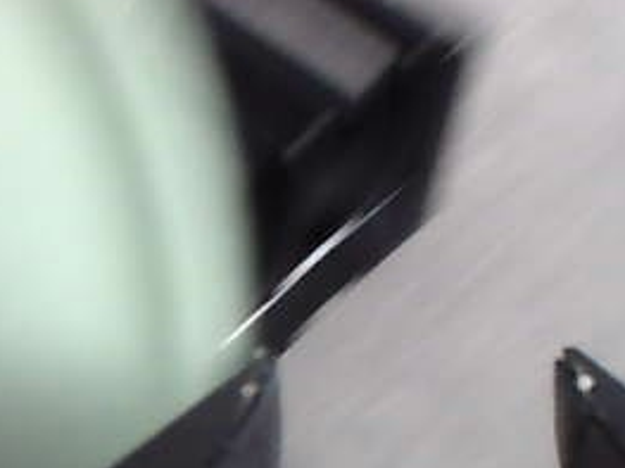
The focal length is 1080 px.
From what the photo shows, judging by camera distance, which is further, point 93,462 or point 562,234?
point 562,234

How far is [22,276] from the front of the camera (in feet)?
0.64

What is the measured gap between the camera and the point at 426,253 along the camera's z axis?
1.174 ft

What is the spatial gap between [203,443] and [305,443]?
207 mm

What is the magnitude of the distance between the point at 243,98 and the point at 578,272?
0.430 feet

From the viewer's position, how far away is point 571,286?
0.35 meters

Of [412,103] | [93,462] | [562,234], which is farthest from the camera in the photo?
[562,234]

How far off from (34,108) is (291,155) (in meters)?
0.10

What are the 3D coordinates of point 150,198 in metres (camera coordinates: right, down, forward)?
(-0.028, -0.006, 0.192)

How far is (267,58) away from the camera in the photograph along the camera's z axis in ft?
1.11

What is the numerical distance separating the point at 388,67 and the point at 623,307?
114 millimetres

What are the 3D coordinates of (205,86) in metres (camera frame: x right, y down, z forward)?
(-0.031, -0.043, 0.319)

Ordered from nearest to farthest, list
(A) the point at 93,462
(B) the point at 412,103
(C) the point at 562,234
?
(A) the point at 93,462 → (B) the point at 412,103 → (C) the point at 562,234

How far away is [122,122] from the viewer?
193 mm

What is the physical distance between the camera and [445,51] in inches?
12.06

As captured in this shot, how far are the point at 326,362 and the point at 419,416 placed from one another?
0.03 m

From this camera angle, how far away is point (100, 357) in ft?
0.63

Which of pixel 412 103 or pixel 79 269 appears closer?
pixel 79 269

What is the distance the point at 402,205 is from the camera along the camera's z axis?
346 millimetres

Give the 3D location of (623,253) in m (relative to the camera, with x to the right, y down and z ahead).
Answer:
(0.107, 0.007, 0.364)

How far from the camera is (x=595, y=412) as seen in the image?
11.0 cm
